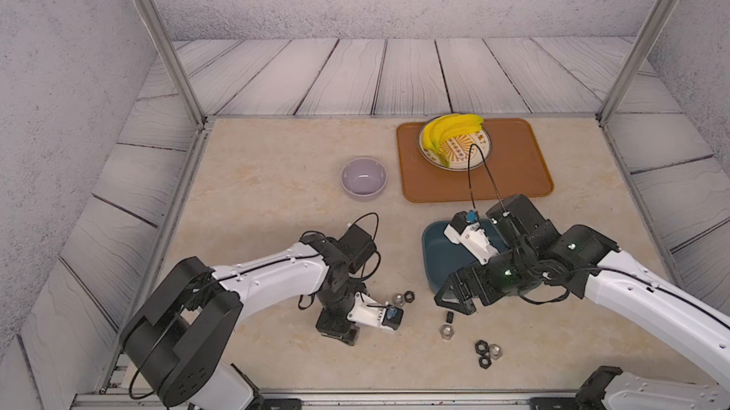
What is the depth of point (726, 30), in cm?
83.3
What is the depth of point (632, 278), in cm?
50.4
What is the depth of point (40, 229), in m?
0.69
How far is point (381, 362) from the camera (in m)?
0.81
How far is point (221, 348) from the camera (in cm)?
46.4
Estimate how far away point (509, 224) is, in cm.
61.8
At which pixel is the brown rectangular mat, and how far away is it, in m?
(517, 157), 1.122 m
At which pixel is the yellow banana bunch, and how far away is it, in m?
(436, 130), 1.117 m
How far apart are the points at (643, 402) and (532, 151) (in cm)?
66.3
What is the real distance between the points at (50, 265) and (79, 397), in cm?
27.2
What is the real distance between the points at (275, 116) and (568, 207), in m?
0.83
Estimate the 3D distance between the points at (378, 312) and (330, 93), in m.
0.65
